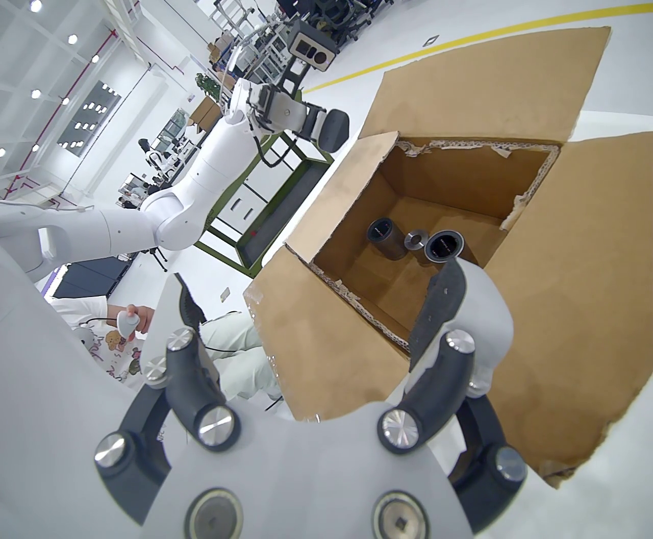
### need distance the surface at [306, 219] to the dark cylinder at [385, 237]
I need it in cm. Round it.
14

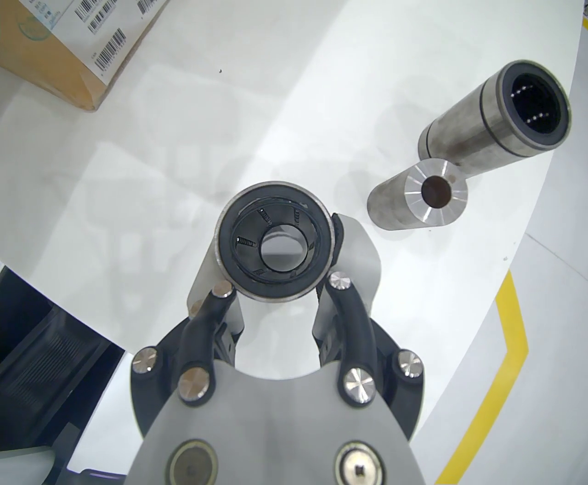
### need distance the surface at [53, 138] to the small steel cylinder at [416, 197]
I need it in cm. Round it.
27

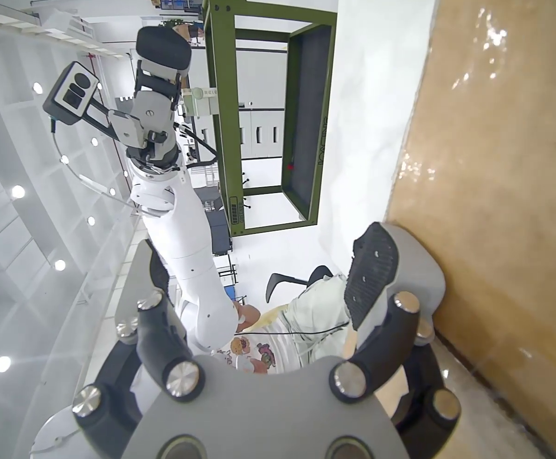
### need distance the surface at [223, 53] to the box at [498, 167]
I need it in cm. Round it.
61

